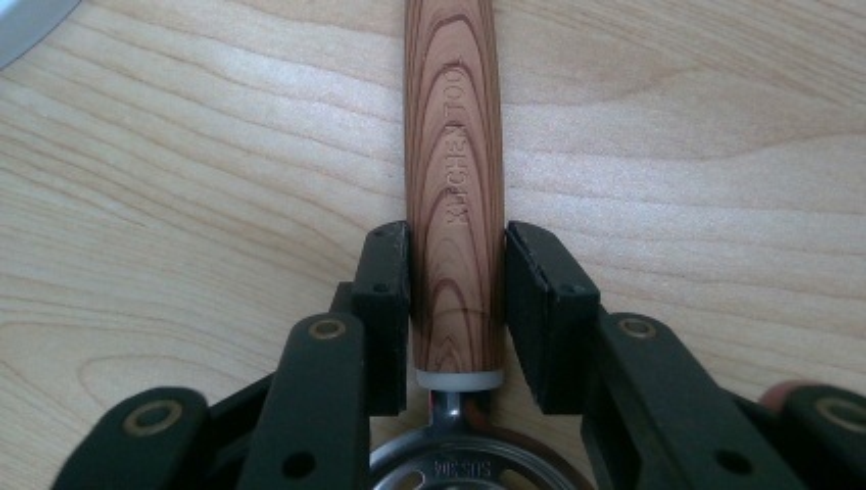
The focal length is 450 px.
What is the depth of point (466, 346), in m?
0.088
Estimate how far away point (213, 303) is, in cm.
12.1
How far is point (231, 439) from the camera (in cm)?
6.5
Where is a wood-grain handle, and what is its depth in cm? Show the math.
Pixel: (456, 205)
Endpoints: (406, 196), (500, 193)
Apparent size = sqrt((500 - 406)**2 + (196 - 193)**2) = 94 px
Actual size ~ 2.0 cm
Depth = focal length * actual size / apparent size = 450 * 2.0 / 94 = 9.6 cm
